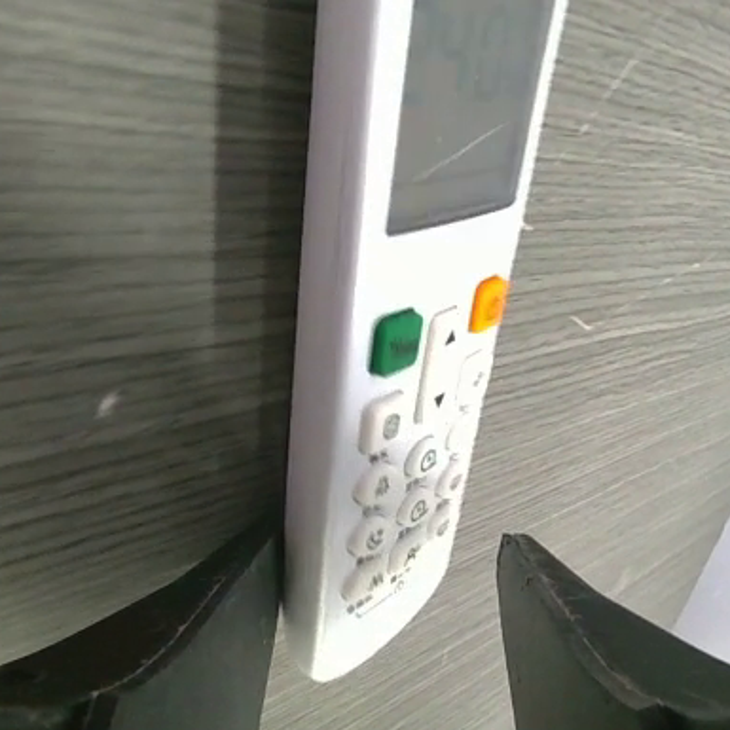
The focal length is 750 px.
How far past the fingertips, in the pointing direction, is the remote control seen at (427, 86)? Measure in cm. 2.2 centimeters
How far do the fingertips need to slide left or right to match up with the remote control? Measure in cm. right by 0.7 centimeters
